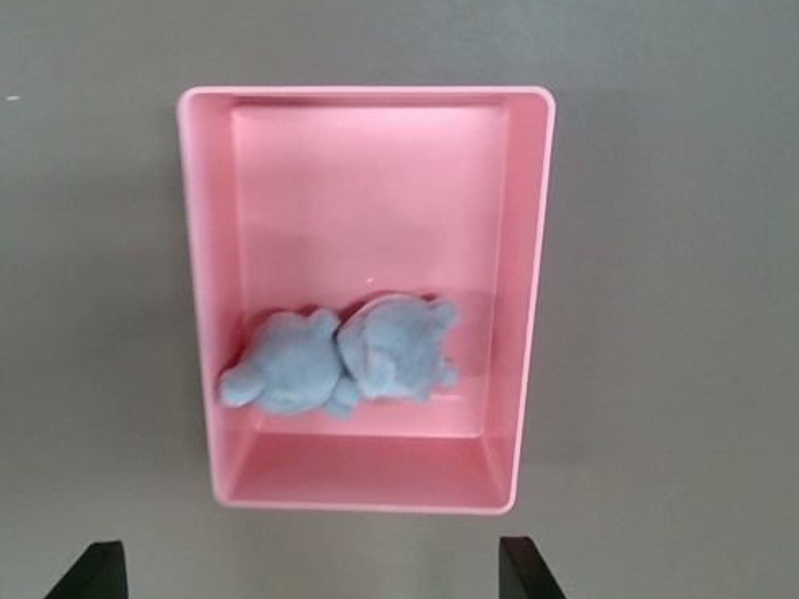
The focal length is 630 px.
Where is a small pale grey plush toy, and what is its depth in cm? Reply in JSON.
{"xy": [291, 372], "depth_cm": 50.3}
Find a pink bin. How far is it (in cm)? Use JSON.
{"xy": [341, 195], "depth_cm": 51.6}
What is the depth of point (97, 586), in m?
0.132
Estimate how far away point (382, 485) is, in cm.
52.8
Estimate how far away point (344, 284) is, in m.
0.543
